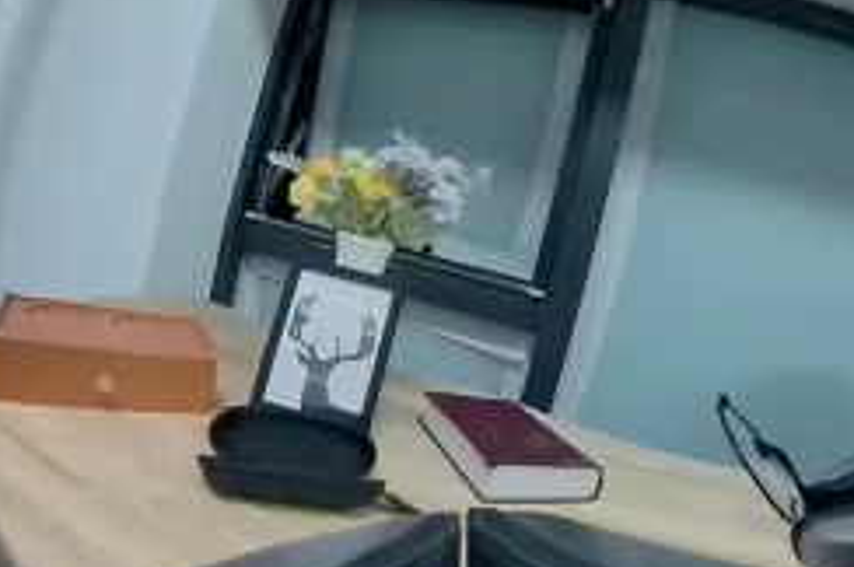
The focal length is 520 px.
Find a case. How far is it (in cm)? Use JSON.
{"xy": [288, 453], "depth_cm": 48.2}
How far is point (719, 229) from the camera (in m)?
1.197
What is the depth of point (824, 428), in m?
1.122
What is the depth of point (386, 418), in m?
0.721
